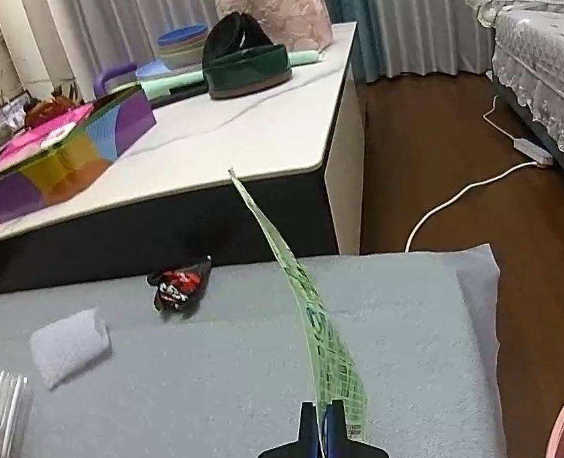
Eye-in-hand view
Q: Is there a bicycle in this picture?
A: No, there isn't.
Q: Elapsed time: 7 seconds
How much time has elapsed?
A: 7 seconds have elapsed.
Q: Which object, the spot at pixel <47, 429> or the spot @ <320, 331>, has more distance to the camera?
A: It would be the spot at pixel <47, 429>.
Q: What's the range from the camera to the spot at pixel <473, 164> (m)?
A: About 1.109 m from the camera.
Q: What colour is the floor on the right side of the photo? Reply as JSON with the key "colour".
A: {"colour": "brown"}
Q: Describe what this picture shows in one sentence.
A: A gripper is at a green mesh item above a pale grey surface holding a few small objects, with a white-topped cabinet, curtains and part of a bed in the background.
